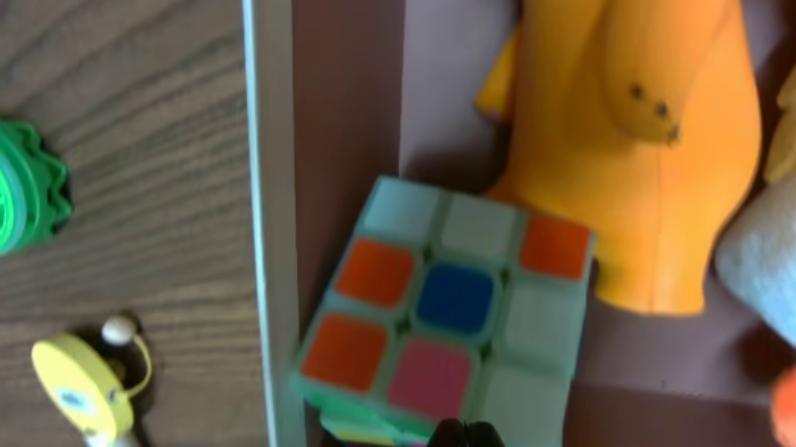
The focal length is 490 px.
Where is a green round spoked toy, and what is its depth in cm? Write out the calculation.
Location: (28, 206)
Endpoints: (26, 125), (26, 244)
Apparent size = 244 − 125 = 119 px
True size ≈ 4.5 cm
Distance = focal length × true size ÷ apparent size = 490 × 4.5 ÷ 119 = 18.5 cm
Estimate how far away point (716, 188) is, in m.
0.11
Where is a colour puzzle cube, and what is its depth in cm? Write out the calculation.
Location: (445, 334)
Endpoints: (323, 301), (578, 345)
Apparent size = √((578 − 323)² + (345 − 301)²) = 259 px
True size ≈ 5.9 cm
Distance = focal length × true size ÷ apparent size = 490 × 5.9 ÷ 259 = 11.2 cm
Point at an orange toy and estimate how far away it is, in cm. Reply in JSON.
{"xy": [620, 82], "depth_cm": 9.6}
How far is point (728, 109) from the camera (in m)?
0.11
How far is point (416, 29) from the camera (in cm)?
15.3
